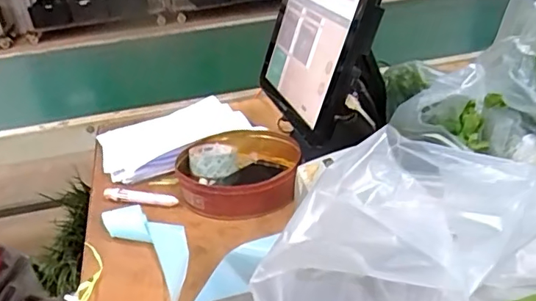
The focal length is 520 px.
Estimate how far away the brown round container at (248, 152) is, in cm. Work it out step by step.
Edges: (175, 164), (299, 164)
True size ≈ 23.9 cm
Size in pixels = 299 − 175 = 124 px
Depth = focal length × true size ÷ size in pixels = 520 × 23.9 ÷ 124 = 100.2 cm
